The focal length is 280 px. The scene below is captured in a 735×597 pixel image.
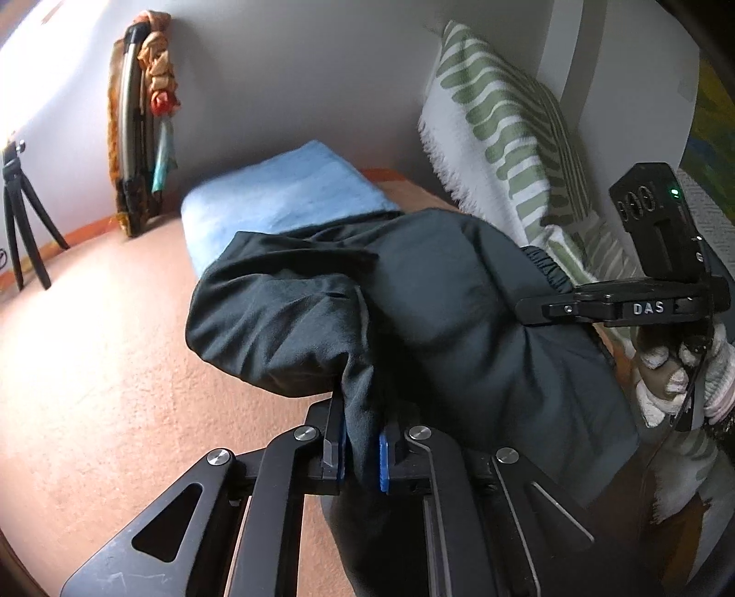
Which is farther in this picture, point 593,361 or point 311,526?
point 593,361

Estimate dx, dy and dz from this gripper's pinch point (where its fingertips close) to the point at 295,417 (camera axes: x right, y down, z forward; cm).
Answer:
(-4.7, 4.5, 5.6)

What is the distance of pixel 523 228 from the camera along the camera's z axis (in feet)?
1.48

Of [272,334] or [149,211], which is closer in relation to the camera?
[272,334]

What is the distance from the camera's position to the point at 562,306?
164mm

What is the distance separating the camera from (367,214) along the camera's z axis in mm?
299

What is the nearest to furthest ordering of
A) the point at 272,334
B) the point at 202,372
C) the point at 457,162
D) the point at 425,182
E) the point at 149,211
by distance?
the point at 272,334
the point at 202,372
the point at 149,211
the point at 457,162
the point at 425,182

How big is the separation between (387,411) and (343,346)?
0.03m

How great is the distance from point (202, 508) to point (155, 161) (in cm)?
40.4

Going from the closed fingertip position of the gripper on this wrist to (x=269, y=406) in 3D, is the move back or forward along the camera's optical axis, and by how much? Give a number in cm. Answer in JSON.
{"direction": "forward", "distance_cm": 5.7}

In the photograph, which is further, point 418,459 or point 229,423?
point 229,423

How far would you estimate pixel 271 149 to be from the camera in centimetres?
43.3

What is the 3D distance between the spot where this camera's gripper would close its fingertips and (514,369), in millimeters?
101

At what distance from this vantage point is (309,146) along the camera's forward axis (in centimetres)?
40.8

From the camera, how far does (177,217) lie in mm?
324

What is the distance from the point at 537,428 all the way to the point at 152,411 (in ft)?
0.88

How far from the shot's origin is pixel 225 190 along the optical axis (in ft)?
1.09

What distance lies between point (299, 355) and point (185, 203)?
0.35 metres

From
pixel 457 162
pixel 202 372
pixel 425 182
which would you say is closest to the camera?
pixel 202 372

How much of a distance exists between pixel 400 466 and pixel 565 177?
2.786ft

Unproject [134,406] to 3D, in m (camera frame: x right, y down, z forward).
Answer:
(-0.177, 0.079, 0.155)

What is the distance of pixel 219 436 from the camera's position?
161mm

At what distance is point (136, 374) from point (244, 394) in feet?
0.34

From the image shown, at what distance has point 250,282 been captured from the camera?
12.5 cm

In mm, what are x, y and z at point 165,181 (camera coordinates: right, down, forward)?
(-264, -166, 282)

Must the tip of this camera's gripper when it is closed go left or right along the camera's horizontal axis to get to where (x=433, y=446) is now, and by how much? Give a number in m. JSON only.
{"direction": "right", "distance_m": 0.020}

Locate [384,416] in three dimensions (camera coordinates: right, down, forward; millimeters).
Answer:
(8, 38, 90)
